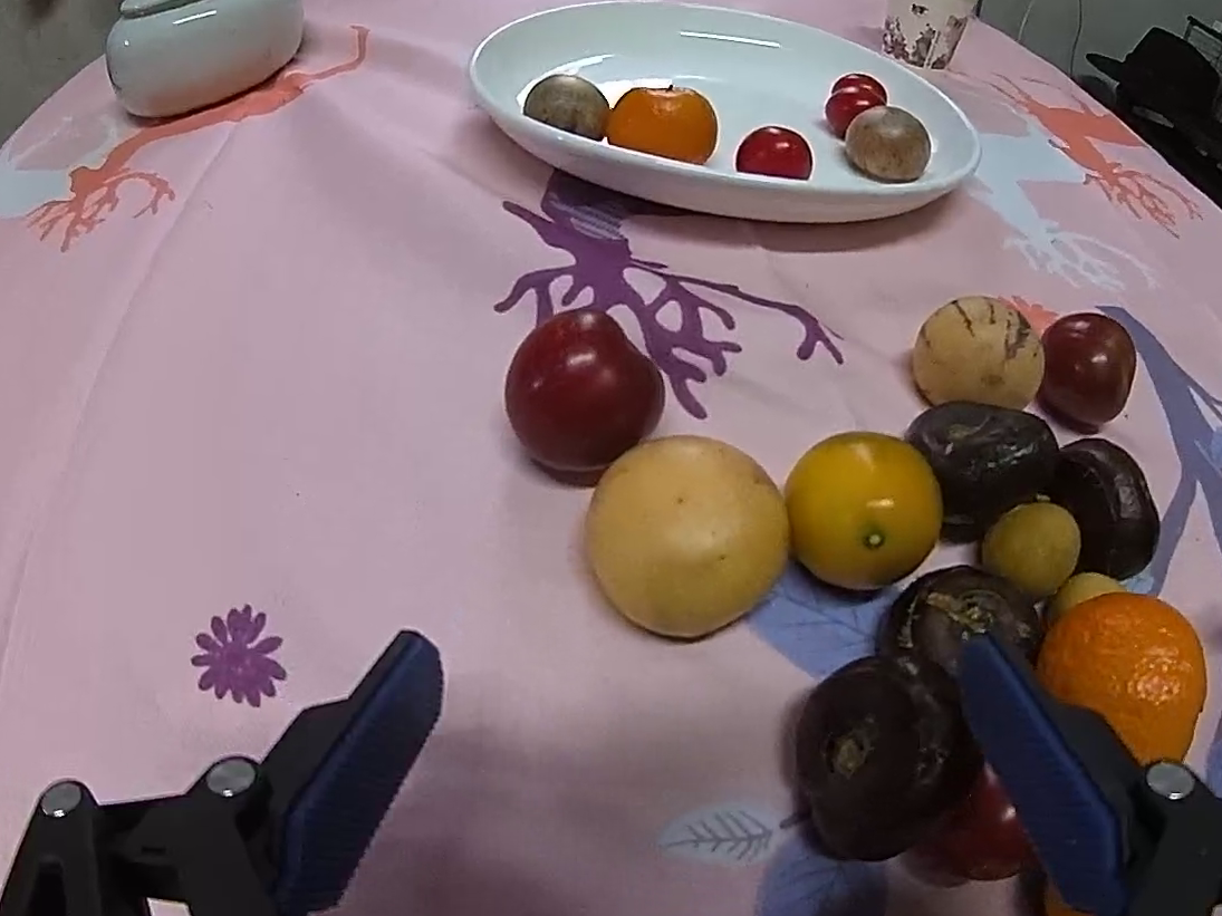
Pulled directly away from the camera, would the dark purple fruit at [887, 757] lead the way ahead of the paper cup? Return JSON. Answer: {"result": "no"}
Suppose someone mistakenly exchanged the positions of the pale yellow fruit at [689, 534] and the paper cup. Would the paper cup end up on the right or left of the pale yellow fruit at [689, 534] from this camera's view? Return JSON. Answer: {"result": "left"}
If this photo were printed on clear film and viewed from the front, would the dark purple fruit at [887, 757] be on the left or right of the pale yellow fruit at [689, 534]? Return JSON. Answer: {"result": "right"}
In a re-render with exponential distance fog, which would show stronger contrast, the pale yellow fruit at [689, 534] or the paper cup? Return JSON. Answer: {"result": "the pale yellow fruit"}
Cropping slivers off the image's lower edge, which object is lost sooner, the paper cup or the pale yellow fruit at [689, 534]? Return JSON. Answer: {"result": "the pale yellow fruit"}
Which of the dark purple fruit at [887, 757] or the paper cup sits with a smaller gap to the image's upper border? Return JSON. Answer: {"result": "the paper cup"}
